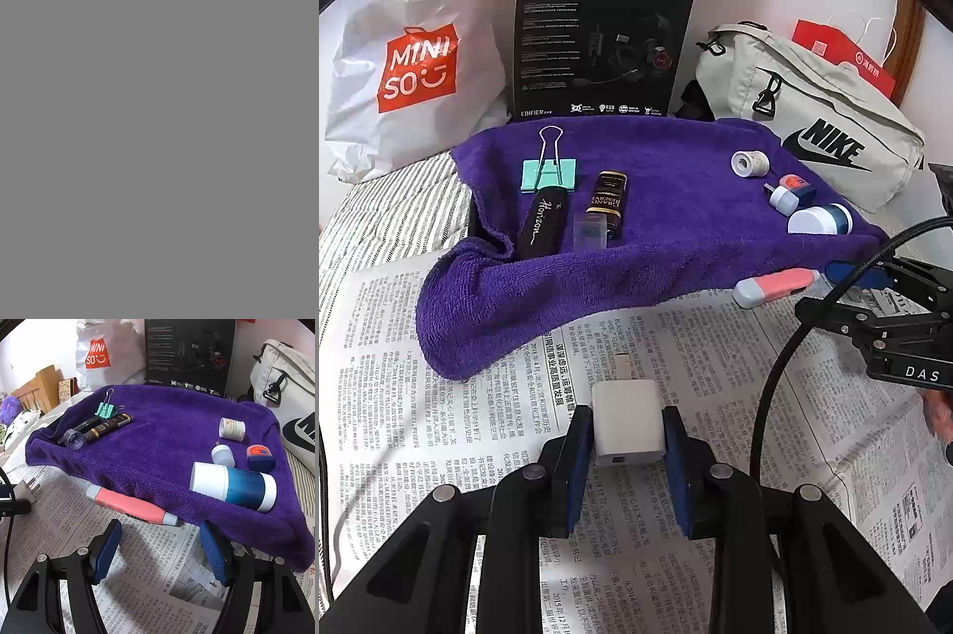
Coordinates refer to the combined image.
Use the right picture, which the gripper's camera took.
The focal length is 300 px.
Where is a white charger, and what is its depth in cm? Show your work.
Position in the image: (628, 421)
Opposite edges: (592, 410), (664, 407)
Span in pixels = sqrt((664 - 592)^2 + (410 - 407)^2) = 72 px
Physical span: about 2.6 cm
Distance from the camera = focal length * physical span / span in pixels = 300 * 2.6 / 72 = 10.8 cm
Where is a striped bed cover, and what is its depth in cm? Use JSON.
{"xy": [386, 205], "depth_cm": 19.9}
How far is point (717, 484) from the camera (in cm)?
7.1
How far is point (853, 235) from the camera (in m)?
0.181
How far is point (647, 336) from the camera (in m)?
0.154
